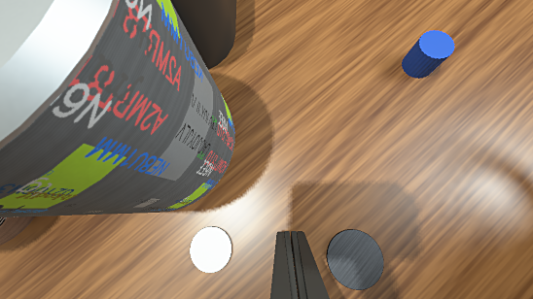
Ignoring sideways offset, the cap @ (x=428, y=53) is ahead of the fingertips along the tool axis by 40 mm.
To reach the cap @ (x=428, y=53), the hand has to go right.
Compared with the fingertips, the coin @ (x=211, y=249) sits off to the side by 36 mm to the left.
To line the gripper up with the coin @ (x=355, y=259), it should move 29 mm to the right and 9 mm down.
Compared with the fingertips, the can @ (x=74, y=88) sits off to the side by 40 mm to the left.
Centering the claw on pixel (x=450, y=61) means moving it 90 mm to the right and 67 mm up.
